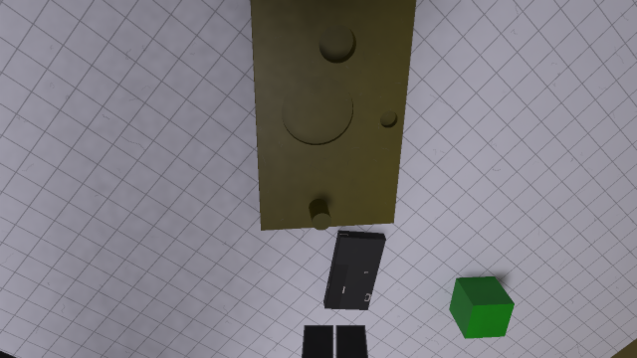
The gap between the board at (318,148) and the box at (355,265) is 12mm.
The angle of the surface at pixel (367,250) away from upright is 90°.
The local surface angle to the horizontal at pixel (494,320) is 0°.
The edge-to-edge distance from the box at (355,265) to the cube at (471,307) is 85mm.
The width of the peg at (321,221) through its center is 16mm.
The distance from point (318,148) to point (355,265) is 123mm.
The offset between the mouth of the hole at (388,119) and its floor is 6mm.
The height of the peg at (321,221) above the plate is 24mm.
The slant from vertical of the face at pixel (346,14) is 90°.
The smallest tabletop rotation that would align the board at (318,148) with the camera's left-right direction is 89°.
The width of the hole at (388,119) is 14mm.
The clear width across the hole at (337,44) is 27mm.
